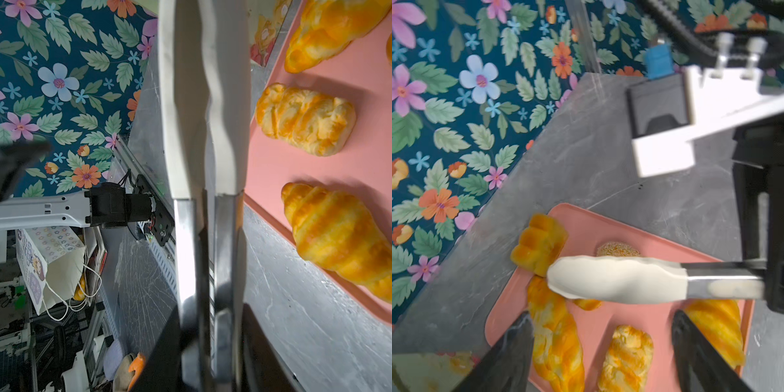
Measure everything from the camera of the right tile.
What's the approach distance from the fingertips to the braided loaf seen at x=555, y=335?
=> Approx. 5.7 inches
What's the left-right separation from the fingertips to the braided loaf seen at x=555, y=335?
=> Left 2.7 inches
